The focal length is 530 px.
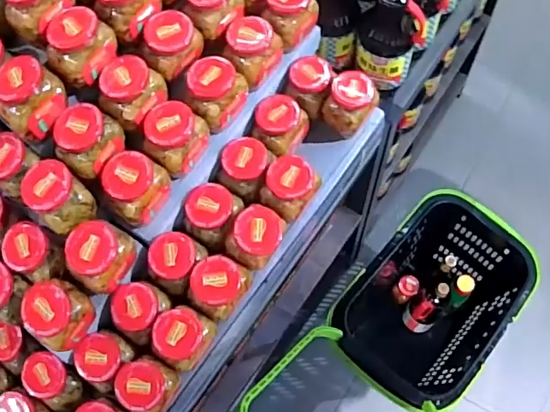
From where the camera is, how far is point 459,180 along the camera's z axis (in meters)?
1.77

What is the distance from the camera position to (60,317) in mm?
561

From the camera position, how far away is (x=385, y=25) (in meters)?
0.78

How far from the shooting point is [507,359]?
1.55m

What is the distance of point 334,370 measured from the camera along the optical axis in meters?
1.57

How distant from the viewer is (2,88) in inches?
21.46
